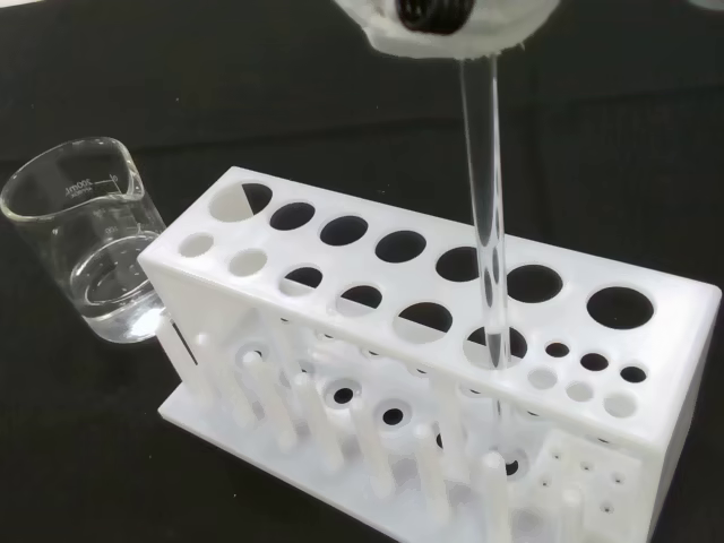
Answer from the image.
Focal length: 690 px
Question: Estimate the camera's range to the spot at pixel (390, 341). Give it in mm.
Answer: About 249 mm.

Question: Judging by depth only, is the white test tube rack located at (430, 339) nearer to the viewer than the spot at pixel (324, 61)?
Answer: yes

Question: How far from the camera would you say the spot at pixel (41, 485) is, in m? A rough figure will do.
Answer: Depth: 0.34 m.

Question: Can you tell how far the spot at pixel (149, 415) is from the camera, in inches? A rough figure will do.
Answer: It's 14 in away.

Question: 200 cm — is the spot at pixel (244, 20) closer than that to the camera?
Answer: yes

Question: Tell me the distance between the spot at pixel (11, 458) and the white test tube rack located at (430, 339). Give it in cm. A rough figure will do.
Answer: Around 24 cm, point to point.

